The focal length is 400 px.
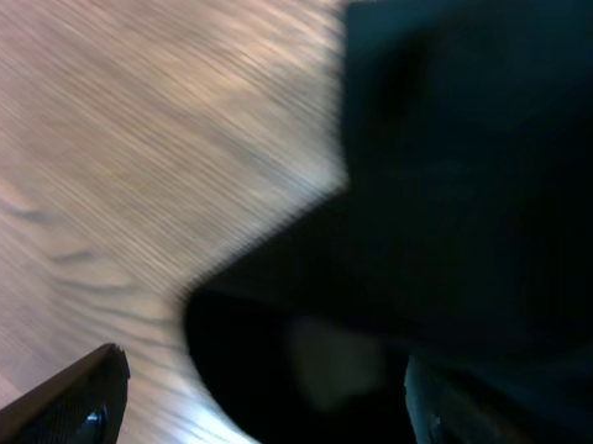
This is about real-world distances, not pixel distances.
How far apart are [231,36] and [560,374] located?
179mm

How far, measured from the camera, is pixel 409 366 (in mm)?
97

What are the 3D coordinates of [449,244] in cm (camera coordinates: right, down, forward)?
(5.7, 0.9, 15.5)

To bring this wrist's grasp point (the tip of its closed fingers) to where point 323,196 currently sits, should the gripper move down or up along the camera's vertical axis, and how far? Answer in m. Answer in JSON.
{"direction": "up", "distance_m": 0.045}

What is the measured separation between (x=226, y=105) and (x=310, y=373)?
12.3cm

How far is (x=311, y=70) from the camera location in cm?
15.5

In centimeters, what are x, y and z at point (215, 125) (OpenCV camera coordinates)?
(-3.5, -4.1, 16.9)

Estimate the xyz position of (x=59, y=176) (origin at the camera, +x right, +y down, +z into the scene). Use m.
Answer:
(-0.122, -0.023, 0.196)

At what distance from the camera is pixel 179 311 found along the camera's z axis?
19.3cm

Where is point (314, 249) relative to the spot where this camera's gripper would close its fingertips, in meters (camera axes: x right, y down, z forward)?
(0.015, -0.023, 0.074)

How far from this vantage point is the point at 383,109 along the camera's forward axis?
151mm

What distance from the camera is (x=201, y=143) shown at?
172 millimetres

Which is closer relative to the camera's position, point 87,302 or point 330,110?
point 330,110

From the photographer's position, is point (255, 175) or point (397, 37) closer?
point (397, 37)

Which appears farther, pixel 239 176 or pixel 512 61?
pixel 239 176

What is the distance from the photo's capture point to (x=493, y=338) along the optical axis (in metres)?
0.16

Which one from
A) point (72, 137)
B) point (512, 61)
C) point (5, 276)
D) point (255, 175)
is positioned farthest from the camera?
point (5, 276)

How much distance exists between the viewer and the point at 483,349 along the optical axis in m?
0.16

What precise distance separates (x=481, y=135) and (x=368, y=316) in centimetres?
8.1

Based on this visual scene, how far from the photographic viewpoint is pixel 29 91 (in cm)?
19.1

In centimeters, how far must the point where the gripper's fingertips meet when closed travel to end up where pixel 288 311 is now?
8.3

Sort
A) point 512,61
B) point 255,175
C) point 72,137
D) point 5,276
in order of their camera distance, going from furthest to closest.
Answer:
1. point 5,276
2. point 72,137
3. point 255,175
4. point 512,61

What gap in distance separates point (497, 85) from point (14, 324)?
27.4 centimetres

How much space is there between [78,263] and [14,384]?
0.347ft

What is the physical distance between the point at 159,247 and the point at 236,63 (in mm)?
91

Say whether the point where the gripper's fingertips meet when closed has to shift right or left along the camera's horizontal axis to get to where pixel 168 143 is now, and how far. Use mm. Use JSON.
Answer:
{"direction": "left", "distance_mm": 50}

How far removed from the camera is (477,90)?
142mm
